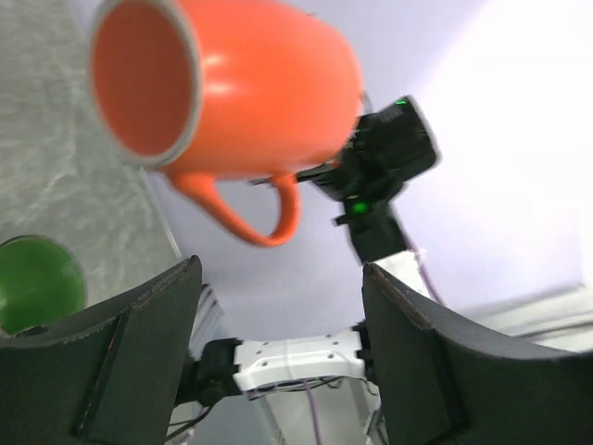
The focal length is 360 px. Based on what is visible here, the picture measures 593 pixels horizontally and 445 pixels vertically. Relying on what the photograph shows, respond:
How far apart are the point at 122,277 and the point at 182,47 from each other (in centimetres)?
56.4

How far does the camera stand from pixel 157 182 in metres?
0.80

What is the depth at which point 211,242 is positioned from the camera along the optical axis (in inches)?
33.18

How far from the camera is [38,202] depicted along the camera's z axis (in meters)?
0.48

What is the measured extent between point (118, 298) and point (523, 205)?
0.89 meters

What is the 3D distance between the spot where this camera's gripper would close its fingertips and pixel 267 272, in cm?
71.5

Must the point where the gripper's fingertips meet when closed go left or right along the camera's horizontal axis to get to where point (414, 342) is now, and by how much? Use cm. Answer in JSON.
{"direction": "right", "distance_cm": 3.4}

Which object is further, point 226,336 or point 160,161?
point 226,336

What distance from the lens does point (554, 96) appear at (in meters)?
0.70

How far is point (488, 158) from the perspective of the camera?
75.6 centimetres

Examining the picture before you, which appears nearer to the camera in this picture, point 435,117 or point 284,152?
point 284,152

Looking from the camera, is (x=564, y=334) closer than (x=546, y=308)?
Yes

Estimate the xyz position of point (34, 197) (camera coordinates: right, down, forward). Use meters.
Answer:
(-0.344, -0.035, 0.473)

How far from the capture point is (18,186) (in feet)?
1.49

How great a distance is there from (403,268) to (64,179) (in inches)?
19.48

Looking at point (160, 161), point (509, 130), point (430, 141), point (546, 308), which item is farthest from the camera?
point (546, 308)

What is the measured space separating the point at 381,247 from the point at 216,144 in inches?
11.58

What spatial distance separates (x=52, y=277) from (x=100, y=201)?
10.18 inches

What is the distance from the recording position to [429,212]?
806mm

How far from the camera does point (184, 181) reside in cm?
12.9

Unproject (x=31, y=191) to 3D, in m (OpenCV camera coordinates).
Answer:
(-0.347, -0.044, 0.471)

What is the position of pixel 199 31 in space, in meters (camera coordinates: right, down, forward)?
(-0.028, -0.057, 0.107)

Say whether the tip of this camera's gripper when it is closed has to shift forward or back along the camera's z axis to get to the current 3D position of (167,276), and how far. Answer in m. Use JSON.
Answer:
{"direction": "back", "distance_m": 0.029}

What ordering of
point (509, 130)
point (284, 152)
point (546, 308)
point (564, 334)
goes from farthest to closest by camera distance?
1. point (546, 308)
2. point (564, 334)
3. point (509, 130)
4. point (284, 152)

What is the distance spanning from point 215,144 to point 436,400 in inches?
3.79

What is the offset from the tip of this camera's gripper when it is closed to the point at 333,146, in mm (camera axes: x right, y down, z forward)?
(23, -53, 15)

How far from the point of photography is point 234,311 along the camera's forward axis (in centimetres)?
89.9
